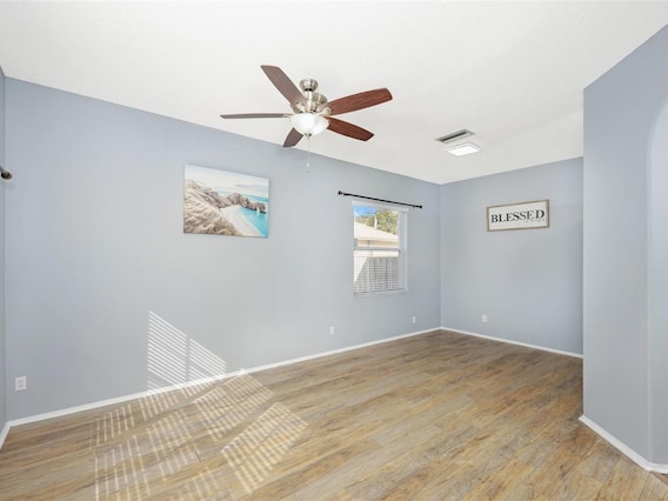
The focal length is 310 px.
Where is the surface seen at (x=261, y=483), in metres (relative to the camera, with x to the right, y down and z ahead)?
(-0.43, 1.38, 1.86)

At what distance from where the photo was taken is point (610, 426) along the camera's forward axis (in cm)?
225

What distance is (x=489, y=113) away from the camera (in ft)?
9.82

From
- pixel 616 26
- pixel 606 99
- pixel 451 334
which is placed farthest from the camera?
pixel 451 334

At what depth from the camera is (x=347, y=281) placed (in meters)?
4.52

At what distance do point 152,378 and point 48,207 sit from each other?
1.73 meters

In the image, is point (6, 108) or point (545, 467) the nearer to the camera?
point (545, 467)

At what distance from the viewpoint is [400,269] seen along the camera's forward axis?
5296 millimetres

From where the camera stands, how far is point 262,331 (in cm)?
372

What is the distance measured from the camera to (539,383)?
3.29 m

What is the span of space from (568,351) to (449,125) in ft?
11.5

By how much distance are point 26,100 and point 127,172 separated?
32.1 inches

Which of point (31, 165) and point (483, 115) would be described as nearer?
point (31, 165)

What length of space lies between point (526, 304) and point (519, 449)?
3.08 metres

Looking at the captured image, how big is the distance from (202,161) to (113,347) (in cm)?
197

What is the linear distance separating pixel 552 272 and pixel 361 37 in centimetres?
422

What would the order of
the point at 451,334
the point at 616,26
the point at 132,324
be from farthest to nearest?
1. the point at 451,334
2. the point at 132,324
3. the point at 616,26

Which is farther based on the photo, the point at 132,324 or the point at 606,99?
the point at 132,324

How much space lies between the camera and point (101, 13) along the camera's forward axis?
6.00 ft

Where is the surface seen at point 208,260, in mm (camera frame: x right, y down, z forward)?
(-1331, 106, 3361)

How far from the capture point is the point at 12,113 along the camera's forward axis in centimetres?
248

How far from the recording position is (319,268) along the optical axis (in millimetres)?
4234

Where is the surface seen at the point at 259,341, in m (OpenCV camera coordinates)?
(-0.87, 1.07, 3.69)
